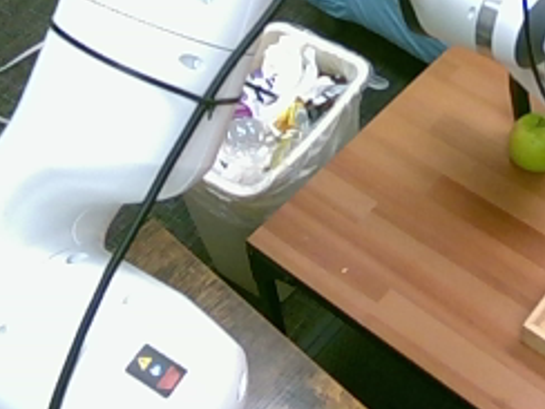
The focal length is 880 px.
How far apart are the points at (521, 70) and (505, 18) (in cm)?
22.4
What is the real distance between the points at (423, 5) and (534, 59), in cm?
12.6
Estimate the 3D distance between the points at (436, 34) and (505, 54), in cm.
8.0
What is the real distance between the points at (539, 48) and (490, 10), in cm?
6.1
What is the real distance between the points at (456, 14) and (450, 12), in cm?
0.8
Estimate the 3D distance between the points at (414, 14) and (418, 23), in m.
0.012
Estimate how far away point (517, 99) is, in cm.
114.6
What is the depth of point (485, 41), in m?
0.894
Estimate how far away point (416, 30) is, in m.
0.940
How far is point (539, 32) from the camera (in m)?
0.865
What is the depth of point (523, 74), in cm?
108.4
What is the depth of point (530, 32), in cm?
86.3
